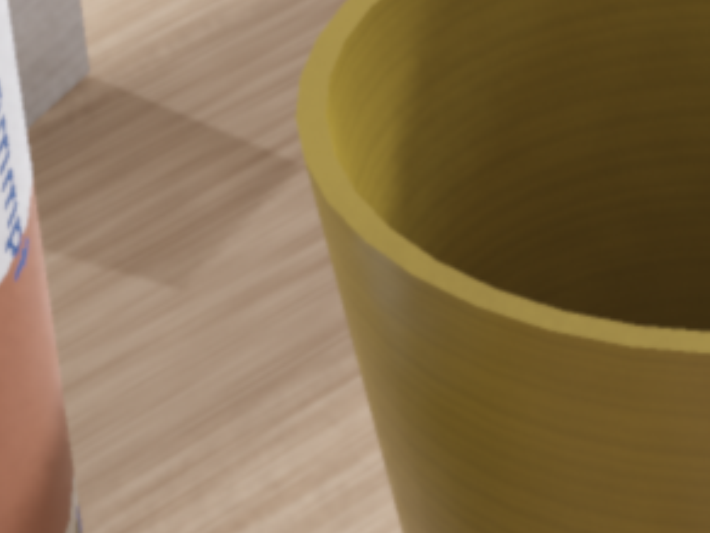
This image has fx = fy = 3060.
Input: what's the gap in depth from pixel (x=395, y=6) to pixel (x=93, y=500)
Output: around 72 millimetres
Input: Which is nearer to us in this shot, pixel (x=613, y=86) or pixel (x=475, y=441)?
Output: pixel (x=475, y=441)
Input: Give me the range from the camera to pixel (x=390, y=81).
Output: around 325 millimetres
